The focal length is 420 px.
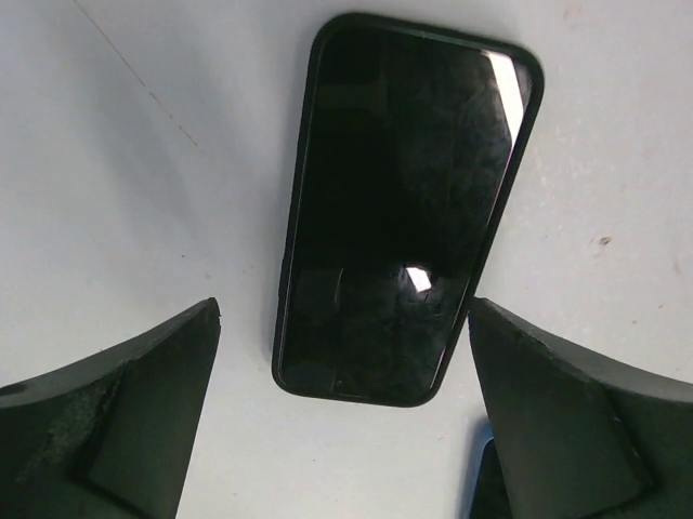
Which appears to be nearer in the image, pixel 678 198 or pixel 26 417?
pixel 26 417

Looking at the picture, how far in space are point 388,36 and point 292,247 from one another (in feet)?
0.263

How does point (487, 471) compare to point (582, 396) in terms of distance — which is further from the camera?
point (487, 471)

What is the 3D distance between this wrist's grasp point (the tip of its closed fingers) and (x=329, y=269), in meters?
0.023

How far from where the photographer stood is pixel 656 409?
61 millimetres

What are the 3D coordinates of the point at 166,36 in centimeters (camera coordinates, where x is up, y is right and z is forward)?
(7.5, -6.1, 13.8)

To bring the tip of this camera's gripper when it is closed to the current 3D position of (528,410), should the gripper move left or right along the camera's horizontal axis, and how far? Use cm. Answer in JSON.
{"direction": "right", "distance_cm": 4.6}

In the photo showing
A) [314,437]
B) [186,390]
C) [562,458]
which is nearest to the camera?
[562,458]

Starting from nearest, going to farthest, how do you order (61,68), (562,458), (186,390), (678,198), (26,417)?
1. (26,417)
2. (562,458)
3. (186,390)
4. (61,68)
5. (678,198)

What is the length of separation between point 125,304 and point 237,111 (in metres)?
0.097

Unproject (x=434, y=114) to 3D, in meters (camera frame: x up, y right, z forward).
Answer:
(0.050, 0.028, 0.142)

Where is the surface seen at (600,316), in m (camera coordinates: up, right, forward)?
(-0.024, 0.113, 0.189)

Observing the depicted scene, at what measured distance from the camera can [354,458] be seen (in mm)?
225

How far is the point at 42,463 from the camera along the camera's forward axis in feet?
0.216

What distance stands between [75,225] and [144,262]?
29 millimetres

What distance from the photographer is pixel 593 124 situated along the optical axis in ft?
0.504

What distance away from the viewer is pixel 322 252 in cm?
16.3

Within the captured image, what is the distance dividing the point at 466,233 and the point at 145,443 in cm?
12.4

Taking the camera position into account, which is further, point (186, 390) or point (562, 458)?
point (186, 390)

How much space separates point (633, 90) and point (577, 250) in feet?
0.205

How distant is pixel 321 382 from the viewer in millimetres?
190

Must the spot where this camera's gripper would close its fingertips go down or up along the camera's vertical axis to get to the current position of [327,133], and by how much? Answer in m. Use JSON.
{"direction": "up", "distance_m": 0.062}

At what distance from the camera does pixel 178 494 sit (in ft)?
0.383

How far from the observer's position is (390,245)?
16.2 cm

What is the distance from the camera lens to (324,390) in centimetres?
19.3

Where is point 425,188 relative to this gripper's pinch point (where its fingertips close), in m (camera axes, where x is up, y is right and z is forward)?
(0.044, 0.029, 0.003)

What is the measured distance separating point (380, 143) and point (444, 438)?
157 millimetres
